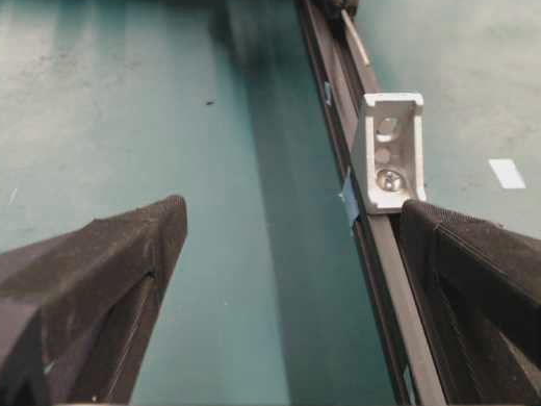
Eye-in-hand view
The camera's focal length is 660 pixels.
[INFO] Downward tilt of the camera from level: 47 degrees
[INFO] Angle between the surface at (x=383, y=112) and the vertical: 6 degrees
